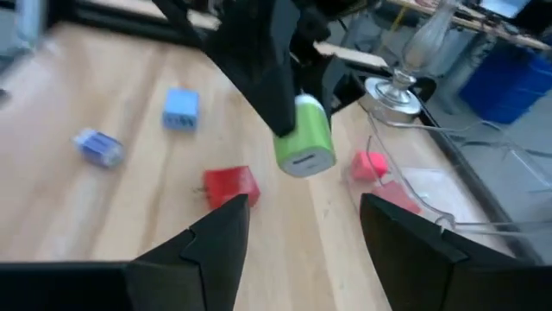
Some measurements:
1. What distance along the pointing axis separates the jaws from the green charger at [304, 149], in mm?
Approx. 34 mm
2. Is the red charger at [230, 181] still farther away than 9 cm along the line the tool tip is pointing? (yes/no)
Yes
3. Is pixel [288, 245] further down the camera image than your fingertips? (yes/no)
Yes
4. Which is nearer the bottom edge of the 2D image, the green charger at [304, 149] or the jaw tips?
The jaw tips
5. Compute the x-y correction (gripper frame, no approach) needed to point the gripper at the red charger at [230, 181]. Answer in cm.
6.5 cm left, 8.4 cm down
